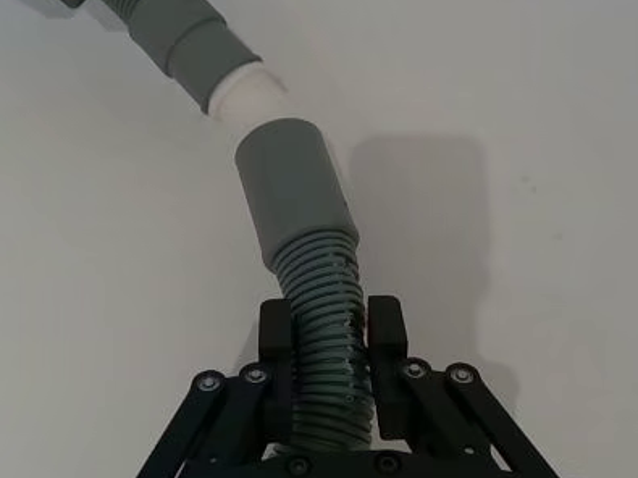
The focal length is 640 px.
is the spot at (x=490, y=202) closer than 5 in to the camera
No.
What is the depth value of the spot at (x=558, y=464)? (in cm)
Around 16.3 cm.
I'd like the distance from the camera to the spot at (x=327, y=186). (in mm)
Around 177 mm.
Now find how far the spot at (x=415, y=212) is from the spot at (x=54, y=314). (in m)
Around 0.117 m.
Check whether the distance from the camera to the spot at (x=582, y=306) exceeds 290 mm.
No.
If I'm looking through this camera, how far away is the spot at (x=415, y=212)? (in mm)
Around 200 mm.
